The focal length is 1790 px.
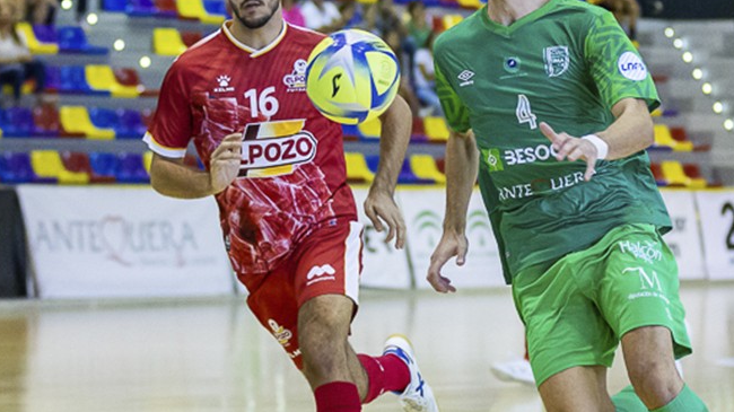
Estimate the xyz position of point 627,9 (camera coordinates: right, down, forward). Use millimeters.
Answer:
(4265, -3220, 29227)

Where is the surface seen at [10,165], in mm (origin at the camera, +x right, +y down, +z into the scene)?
(-4164, -477, 21102)

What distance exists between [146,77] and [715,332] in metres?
10.9

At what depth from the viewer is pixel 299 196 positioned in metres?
6.84

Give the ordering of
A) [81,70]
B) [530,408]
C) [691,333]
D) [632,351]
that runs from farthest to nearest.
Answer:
1. [81,70]
2. [691,333]
3. [530,408]
4. [632,351]

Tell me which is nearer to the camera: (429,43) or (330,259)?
(330,259)

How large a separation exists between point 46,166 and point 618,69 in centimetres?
1633

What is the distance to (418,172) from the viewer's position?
24564 millimetres

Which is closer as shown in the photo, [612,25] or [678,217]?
[612,25]

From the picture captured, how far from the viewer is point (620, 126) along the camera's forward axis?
5.47 meters

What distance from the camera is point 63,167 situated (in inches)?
848

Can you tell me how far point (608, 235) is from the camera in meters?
5.85

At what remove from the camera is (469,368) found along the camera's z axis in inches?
488

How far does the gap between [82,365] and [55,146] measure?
9.76 m

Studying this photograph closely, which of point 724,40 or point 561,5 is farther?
point 724,40

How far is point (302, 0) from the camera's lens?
998 inches

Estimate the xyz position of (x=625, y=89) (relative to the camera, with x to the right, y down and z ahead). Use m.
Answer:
(0.82, -0.37, 5.64)

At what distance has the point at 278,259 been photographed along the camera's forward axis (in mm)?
6840

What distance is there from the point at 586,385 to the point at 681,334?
36 cm

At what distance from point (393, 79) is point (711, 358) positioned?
6.90 meters

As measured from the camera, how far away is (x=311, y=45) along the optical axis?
22.9ft

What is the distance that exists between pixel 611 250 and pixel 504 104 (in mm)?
620

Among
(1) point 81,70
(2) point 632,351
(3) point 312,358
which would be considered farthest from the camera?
(1) point 81,70
